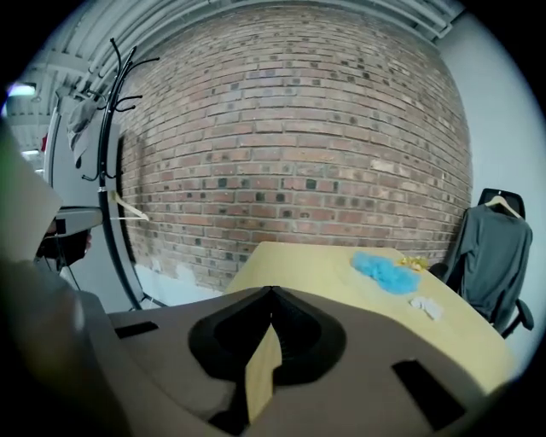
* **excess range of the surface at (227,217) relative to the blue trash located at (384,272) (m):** 0.322
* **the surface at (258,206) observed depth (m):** 0.538
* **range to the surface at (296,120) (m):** 0.433
